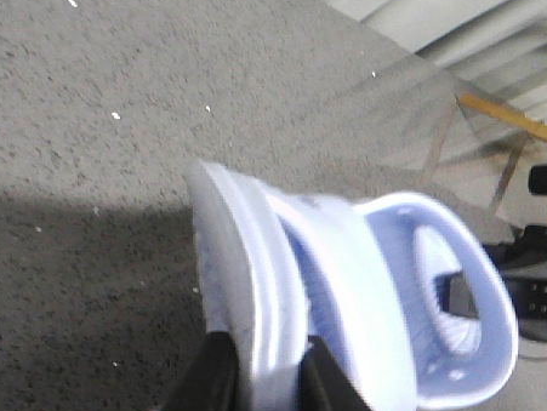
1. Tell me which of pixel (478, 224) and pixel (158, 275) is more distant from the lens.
Pixel (478, 224)
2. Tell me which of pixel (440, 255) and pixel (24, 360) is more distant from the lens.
Pixel (440, 255)
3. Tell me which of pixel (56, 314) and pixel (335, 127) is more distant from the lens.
Pixel (335, 127)
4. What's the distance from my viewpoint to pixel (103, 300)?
27.8 cm
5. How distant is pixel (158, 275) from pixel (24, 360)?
8.7 cm
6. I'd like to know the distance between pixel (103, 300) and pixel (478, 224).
62.7 cm
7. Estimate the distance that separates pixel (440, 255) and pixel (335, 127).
28.2 cm
